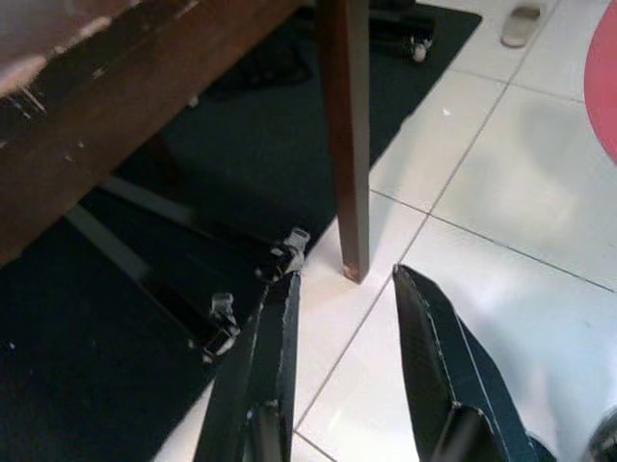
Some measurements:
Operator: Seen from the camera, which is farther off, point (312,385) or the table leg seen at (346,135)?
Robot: Point (312,385).
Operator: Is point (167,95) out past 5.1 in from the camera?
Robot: Yes.
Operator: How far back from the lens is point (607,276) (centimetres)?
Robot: About 79.0 cm.
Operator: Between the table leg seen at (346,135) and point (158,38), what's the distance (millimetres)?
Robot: About 323 mm.
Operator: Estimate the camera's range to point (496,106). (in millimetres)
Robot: About 1090 mm.
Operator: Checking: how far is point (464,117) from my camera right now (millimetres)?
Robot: About 1080 mm.
